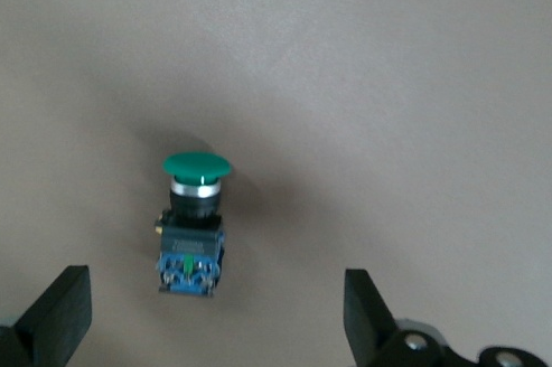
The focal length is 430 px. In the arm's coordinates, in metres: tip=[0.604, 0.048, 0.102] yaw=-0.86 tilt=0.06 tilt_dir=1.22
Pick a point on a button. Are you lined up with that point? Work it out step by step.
Button: pixel (194, 222)
Spot straight below the gripper: (236, 207)
Gap right in the image ≈ -0.023 m
Gap up in the image ≈ -0.002 m
Image right, in the arm's axes = (cos(yaw), sin(yaw)) = (cos(-0.86), sin(-0.86)) = (0.652, -0.758)
Image up, in the arm's axes = (-sin(yaw), cos(yaw)) = (0.758, 0.652)
Move = gap right × image right + gap up × image up = -0.023 × (0.652, -0.758) + (-0.002) × (0.758, 0.652) = (-0.017, 0.016) m
New position = tip + move = (0.604, 0.048) + (-0.017, 0.016) = (0.587, 0.064) m
Length of the move = √((-0.017)² + 0.016²) = 0.023 m
Lined up (within 0.02 m)? 0.023 ≥ 0.02, so no
